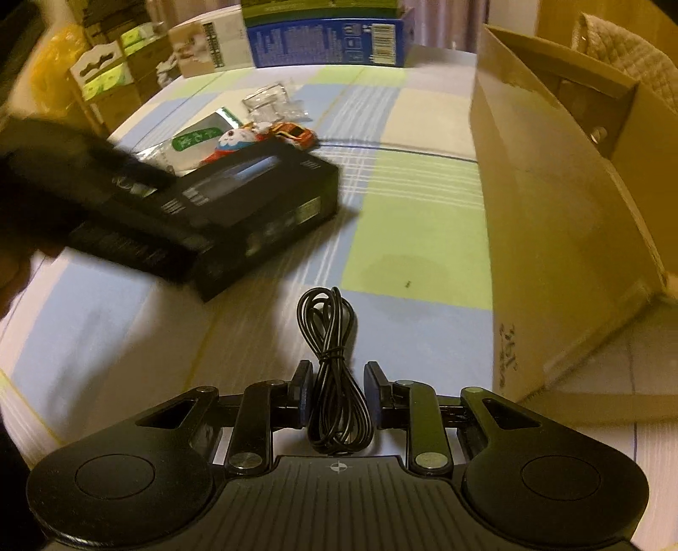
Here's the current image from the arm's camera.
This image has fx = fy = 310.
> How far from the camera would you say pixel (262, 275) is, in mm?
222 millimetres
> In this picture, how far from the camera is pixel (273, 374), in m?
0.184 metres
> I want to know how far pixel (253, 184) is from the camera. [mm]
194 millimetres
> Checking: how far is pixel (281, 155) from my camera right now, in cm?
21.5 centimetres
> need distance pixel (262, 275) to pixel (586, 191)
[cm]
19.9 centimetres
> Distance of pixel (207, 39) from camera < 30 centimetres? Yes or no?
no
